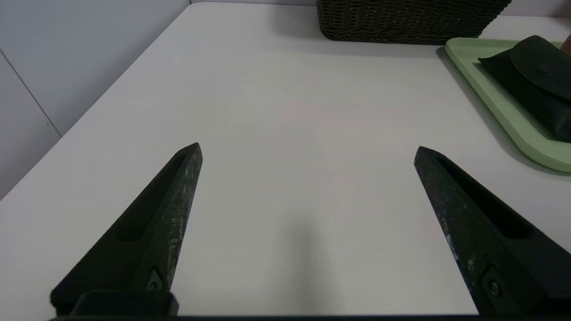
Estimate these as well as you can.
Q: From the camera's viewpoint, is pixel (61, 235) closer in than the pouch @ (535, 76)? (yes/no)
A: Yes
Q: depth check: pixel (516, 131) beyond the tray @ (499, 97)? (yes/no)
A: No
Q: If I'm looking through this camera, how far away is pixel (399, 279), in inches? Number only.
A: 7.0
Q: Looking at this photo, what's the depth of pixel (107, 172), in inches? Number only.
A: 9.3
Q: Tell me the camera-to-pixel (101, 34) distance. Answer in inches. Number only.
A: 13.2
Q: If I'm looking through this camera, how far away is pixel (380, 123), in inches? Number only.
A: 11.4
